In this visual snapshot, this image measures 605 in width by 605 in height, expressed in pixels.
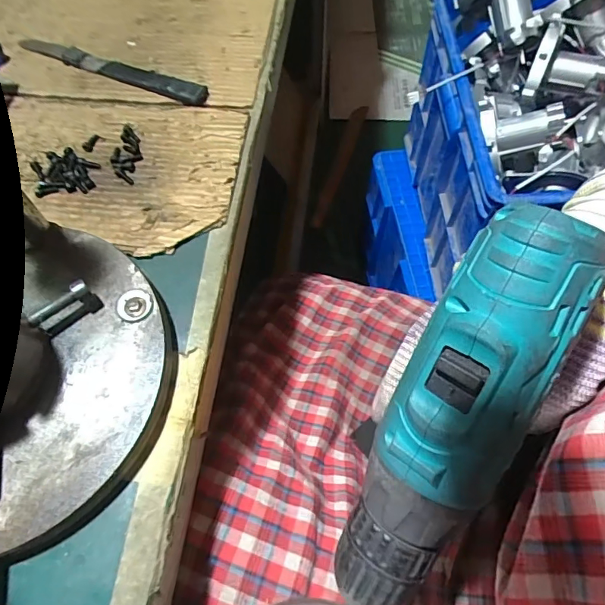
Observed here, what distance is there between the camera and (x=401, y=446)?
177 millimetres

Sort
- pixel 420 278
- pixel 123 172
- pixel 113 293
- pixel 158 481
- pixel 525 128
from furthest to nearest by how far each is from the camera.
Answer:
pixel 420 278, pixel 525 128, pixel 123 172, pixel 113 293, pixel 158 481

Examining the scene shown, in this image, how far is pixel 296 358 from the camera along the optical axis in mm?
452

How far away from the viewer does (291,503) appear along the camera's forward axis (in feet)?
1.017

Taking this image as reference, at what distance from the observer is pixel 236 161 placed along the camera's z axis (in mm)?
347

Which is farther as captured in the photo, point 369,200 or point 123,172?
point 369,200

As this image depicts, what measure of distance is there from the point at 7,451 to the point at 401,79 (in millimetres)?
1565

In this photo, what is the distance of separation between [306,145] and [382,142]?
247mm

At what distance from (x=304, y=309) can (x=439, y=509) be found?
1.040ft

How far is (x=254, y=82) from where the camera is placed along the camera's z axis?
1.300 ft

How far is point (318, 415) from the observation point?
0.406 meters

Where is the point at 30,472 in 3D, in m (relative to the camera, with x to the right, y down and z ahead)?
(-0.138, 0.086, 0.231)

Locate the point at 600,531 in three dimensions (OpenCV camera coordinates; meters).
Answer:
(0.112, 0.085, 0.170)

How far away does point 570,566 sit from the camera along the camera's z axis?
0.173 metres

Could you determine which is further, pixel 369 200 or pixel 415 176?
pixel 369 200

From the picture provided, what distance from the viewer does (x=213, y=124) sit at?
1.208ft

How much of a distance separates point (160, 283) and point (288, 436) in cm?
19.0

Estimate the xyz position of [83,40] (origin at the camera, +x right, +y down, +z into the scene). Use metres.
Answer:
(-0.205, -0.246, 0.426)

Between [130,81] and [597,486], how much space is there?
431 mm

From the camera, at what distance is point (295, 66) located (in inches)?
47.02

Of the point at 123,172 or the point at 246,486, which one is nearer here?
the point at 246,486

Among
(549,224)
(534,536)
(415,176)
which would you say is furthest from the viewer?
(415,176)

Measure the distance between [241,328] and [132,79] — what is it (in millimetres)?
250
